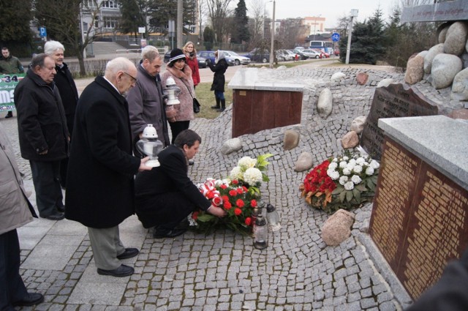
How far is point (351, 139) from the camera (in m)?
5.86
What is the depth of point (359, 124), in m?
5.94
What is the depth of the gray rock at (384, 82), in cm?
671.5
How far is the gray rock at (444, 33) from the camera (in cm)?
594.1
